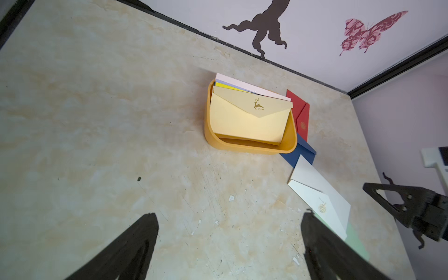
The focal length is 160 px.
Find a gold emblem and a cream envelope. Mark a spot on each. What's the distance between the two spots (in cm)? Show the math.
Gold emblem: pixel (257, 105), depth: about 36.8 cm
Cream envelope: pixel (246, 115), depth: about 36.8 cm
Difference in the image plane: about 3.3 cm
Depth difference = 36.8 - 36.8 = 0.0 cm
Straight-line distance = sqrt(difference in the image plane^2 + depth difference^2) = sqrt(3.3^2 + 0.0^2) = 3.3 cm
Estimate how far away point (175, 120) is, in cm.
35.7
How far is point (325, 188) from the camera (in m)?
0.480
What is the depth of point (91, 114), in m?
0.293
